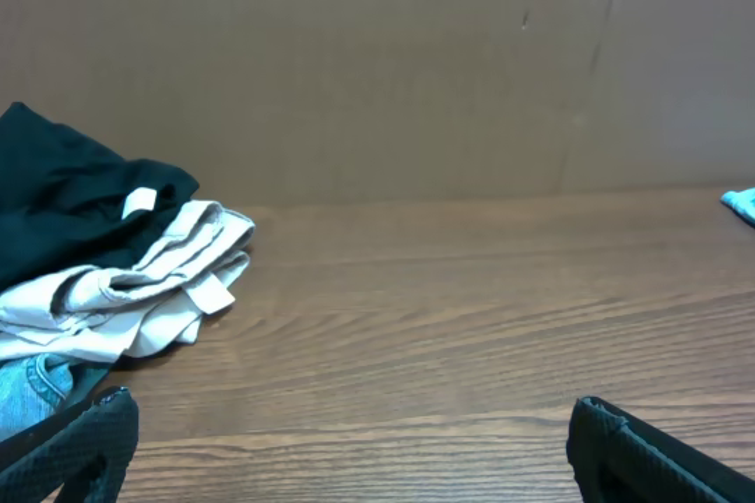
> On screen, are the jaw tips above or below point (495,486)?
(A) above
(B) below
(A)
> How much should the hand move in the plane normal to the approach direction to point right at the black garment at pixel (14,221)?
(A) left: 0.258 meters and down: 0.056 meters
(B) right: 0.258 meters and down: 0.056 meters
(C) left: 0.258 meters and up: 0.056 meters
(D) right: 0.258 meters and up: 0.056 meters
(A)
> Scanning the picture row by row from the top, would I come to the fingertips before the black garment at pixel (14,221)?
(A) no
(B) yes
(A)
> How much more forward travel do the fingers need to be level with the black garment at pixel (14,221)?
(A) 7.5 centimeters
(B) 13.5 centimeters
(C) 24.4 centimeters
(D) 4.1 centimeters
(C)
